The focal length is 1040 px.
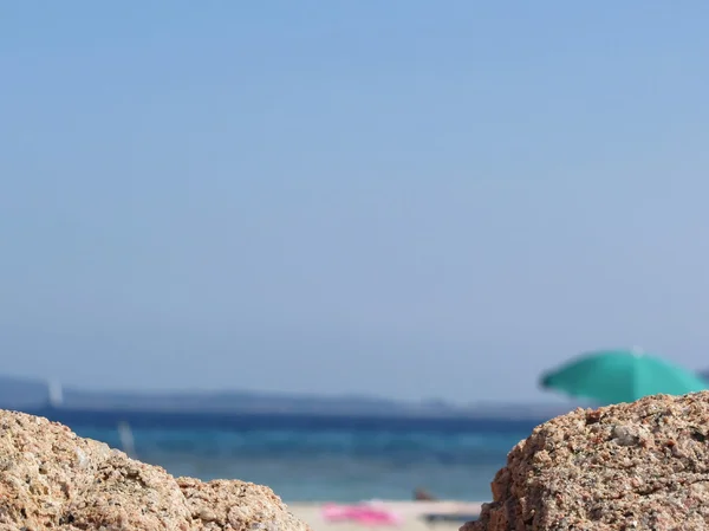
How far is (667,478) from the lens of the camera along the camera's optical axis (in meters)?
3.44

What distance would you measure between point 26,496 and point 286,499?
68.0ft

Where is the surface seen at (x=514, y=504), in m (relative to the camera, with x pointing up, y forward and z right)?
(-0.84, 3.69, 0.57)

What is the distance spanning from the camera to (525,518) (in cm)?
353

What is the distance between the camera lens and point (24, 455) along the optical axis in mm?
3363

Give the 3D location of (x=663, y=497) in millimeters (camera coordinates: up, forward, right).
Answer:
(-744, 3350, 993)

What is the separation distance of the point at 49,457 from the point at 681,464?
6.89 ft

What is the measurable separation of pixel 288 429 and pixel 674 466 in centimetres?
7172

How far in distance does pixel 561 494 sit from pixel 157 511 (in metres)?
1.32

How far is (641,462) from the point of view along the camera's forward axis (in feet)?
11.5

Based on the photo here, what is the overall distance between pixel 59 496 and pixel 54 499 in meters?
0.02

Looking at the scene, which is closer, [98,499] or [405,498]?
[98,499]

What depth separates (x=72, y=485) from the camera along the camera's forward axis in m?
3.37

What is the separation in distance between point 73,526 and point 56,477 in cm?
21

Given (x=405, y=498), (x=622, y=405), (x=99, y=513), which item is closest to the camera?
(x=99, y=513)

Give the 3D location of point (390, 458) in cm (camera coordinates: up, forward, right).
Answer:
(-840, 4547, 157)

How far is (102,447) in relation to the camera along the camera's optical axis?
3.59m

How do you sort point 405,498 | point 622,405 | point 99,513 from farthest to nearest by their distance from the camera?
point 405,498 → point 622,405 → point 99,513

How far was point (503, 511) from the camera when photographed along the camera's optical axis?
3717 mm

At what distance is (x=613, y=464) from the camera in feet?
11.6

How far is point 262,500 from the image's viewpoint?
3600mm

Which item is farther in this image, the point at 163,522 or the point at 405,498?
the point at 405,498

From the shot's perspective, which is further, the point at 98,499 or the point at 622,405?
the point at 622,405
